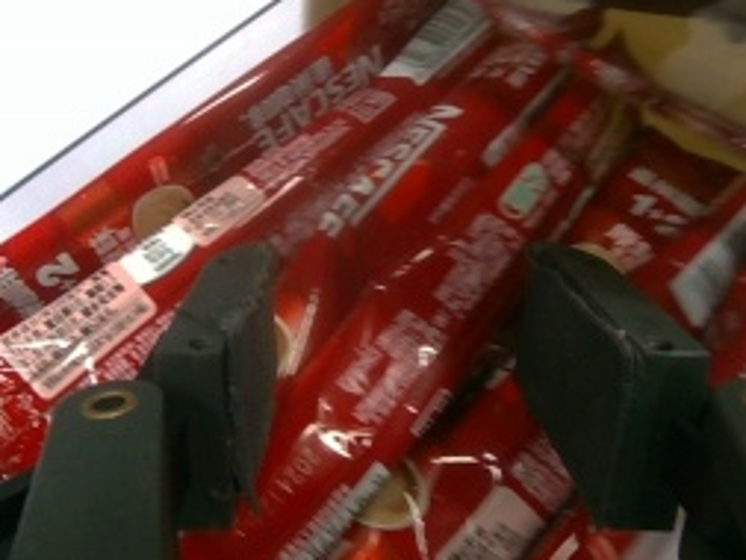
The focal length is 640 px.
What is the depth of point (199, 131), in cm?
12.7
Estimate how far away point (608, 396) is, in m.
0.071
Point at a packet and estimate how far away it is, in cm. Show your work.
Position in the image: (331, 63)
Opposite edges: (144, 145), (184, 203)
Apparent size = √((184 − 144)² + (203 − 145)²) = 70 px
Real size ≈ 1.4 cm
Distance from the camera = focal length × real size ÷ apparent size = 640 × 1.4 ÷ 70 = 12.8 cm
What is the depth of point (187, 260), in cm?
11.9
